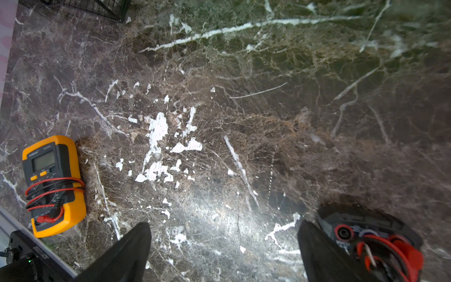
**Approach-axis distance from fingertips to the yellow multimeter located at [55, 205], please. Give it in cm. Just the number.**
10.2

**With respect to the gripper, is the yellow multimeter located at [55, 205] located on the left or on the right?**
left

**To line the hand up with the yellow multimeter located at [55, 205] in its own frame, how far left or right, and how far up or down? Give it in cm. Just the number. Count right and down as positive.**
[-24.6, 9.2]

